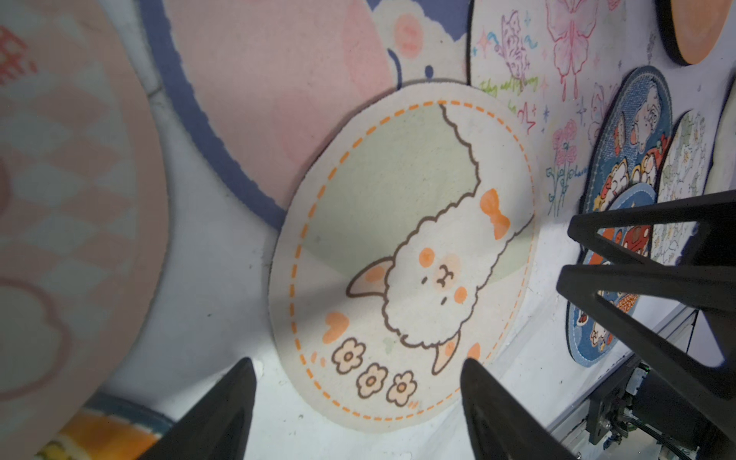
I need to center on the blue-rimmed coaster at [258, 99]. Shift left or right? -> left
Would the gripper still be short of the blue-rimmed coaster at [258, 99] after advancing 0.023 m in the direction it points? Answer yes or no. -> yes
